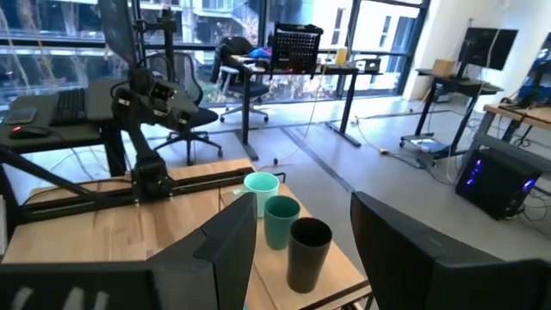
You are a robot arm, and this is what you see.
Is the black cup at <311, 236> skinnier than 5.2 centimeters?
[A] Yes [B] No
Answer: B
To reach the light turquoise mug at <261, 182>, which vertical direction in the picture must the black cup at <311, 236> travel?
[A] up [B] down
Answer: A
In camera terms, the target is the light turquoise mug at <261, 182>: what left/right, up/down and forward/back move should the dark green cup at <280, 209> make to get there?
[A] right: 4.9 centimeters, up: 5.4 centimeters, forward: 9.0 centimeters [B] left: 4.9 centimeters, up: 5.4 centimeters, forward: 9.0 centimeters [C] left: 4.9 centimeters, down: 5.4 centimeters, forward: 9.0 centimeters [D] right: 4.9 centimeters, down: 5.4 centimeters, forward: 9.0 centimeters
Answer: B
